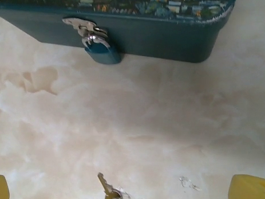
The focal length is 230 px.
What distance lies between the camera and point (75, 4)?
0.429 feet

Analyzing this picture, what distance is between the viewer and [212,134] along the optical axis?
0.177 metres

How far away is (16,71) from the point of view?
8.74 inches

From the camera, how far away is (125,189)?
0.184 metres

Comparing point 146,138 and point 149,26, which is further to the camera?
point 146,138

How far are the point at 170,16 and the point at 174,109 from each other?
8.6cm

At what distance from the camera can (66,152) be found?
19.9cm

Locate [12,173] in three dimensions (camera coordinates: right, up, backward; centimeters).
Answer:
(-11.5, -7.1, -20.7)

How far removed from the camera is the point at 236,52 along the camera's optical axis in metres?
0.182

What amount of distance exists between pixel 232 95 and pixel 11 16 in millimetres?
174

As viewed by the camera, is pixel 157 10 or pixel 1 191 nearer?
pixel 1 191

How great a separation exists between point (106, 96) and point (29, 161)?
0.096 metres

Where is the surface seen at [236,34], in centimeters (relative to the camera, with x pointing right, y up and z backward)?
(8.2, 5.1, -18.4)

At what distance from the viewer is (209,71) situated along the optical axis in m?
0.184

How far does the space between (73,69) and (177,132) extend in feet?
0.359

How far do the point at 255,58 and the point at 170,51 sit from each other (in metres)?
0.067

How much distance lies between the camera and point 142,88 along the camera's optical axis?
0.193 m

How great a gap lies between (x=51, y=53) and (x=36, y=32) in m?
0.029

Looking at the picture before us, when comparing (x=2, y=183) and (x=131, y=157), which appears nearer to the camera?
(x=2, y=183)

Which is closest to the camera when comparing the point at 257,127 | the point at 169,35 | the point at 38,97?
the point at 169,35

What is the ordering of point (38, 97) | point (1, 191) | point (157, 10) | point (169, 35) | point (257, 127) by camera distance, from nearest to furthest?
point (1, 191), point (157, 10), point (169, 35), point (257, 127), point (38, 97)

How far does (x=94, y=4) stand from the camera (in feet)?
0.421

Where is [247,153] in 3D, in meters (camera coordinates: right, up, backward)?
(0.084, -0.040, -0.171)
